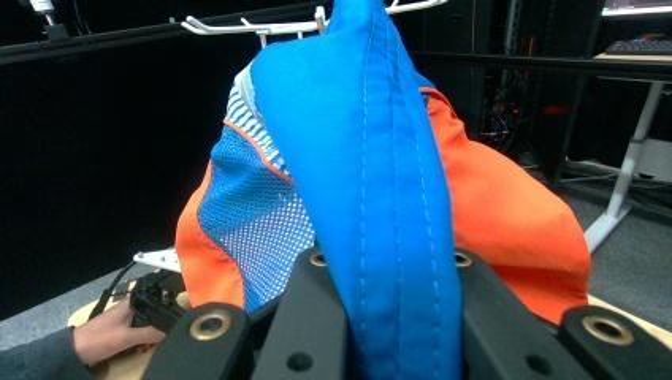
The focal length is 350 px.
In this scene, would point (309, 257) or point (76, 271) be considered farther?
point (76, 271)

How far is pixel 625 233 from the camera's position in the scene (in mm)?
1520

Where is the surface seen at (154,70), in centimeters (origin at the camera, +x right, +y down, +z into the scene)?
(-62.0, -40.9, 117.4)

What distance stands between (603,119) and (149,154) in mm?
2217

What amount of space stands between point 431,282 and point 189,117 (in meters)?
1.390

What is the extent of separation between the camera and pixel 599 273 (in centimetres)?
134.0

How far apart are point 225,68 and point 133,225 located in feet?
2.317

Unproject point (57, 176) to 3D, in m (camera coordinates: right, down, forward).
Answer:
(-0.922, -0.043, 1.135)

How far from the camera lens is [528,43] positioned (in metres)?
1.919

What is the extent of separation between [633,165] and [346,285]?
181.5cm

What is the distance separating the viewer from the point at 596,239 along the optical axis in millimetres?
1445

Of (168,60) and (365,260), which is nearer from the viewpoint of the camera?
(365,260)

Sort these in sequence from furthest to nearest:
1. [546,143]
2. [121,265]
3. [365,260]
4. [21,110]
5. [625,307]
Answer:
[546,143] > [121,265] > [625,307] > [21,110] > [365,260]

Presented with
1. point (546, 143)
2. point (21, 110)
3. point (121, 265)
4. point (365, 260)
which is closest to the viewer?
point (365, 260)

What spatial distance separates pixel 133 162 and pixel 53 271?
1.616 ft

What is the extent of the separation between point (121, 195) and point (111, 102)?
0.343 meters

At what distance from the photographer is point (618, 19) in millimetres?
1327

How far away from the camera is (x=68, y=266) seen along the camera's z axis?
1266 millimetres

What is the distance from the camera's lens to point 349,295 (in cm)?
6.6

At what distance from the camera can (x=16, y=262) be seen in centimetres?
116.5

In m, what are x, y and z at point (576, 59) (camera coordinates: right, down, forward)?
(0.676, -0.366, 0.959)

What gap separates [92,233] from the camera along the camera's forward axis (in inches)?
49.85

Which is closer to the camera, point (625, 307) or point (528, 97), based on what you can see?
point (625, 307)
